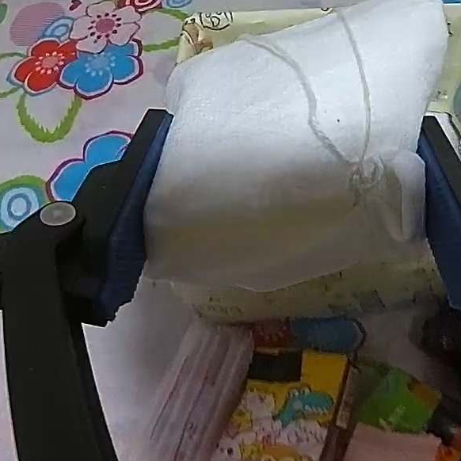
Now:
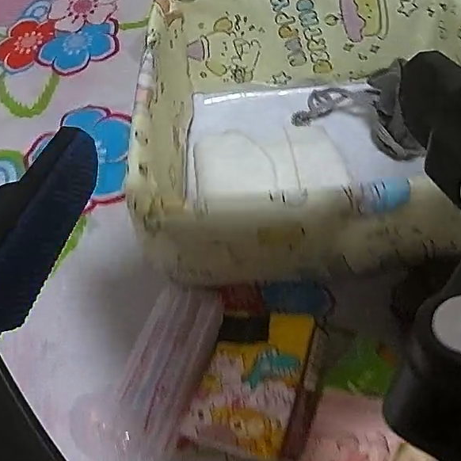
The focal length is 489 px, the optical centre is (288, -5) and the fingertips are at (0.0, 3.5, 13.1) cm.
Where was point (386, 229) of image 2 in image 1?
[422, 267]
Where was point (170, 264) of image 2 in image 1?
[199, 300]
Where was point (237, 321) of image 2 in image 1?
[267, 358]
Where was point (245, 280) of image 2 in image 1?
[276, 316]
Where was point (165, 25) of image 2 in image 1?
[194, 54]
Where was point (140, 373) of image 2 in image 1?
[169, 409]
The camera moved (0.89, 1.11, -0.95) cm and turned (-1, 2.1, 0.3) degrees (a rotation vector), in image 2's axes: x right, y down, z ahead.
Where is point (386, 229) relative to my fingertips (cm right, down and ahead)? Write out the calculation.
Same point in image 1: (422, 267)
Lens distortion: too large to triangulate
Depth ~ 20.0 cm
Right of the camera ~ 4.5 cm
Down from the camera ~ 10.6 cm
From the fingertips = (right, down, depth) - fingertips = (4.5, 10.6, 20.0) - (0.0, 3.5, 13.1) = (4.5, 7.1, 6.9) cm
Between the fingers? no
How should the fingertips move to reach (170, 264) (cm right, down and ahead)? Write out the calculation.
Same point in image 1: (199, 300)
Lens distortion: too large to triangulate
Depth ~ 19.7 cm
Right of the camera ~ -5.4 cm
Down from the camera ~ 12.5 cm
From the fingertips = (right, down, depth) - fingertips = (-5.4, 12.5, 19.7) - (0.0, 3.5, 13.1) = (-5.4, 9.0, 6.6) cm
Between the fingers? no
